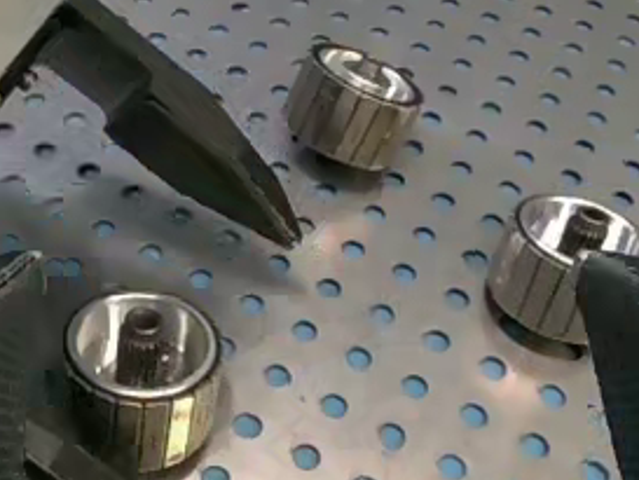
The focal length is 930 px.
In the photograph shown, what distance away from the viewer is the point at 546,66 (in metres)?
0.309

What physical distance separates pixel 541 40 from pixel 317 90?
0.104m

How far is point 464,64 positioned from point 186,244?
12.0cm

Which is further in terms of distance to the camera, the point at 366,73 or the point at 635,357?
the point at 366,73

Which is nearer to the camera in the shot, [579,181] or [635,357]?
[635,357]

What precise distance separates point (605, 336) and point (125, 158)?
17.9cm

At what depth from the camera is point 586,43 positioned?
1.051ft

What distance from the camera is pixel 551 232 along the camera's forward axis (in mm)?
242

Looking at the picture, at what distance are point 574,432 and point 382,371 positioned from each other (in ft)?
0.151

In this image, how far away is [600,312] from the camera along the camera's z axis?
0.342ft

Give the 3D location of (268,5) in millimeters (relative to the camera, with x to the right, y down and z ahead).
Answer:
(-18, -80, 309)

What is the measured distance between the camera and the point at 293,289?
0.784 ft

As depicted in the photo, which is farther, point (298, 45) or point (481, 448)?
point (298, 45)

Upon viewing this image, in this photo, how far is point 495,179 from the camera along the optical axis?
27.4cm

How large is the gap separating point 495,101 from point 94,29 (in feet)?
0.476

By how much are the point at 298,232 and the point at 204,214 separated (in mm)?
29

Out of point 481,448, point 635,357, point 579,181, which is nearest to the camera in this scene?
point 635,357

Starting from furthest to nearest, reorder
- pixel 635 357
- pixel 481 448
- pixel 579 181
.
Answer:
pixel 579 181
pixel 481 448
pixel 635 357

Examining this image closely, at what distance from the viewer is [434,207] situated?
0.266 metres

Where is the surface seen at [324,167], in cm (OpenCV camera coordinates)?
(0.1, -2.1, 26.8)

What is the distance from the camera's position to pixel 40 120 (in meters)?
0.260

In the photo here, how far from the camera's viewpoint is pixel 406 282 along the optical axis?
24.8 cm

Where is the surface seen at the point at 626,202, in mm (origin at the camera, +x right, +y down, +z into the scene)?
(88, -11, 279)
